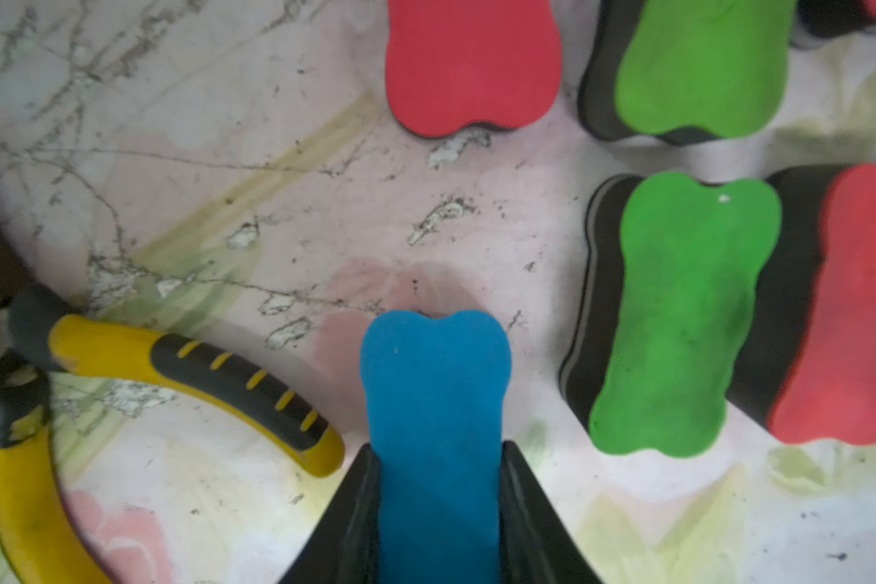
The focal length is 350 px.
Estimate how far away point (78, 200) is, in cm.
9.7
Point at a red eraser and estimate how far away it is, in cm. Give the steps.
Location: (473, 57)
Edge pixels: (387, 50), (560, 48)
Apparent size = sqrt((560 - 387)**2 + (50 - 48)**2) = 173 px
Actual size ~ 3.6 cm
Depth = focal length * actual size / apparent size = 350 * 3.6 / 173 = 7.3 cm
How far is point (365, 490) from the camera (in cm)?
7.6
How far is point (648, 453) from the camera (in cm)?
11.9
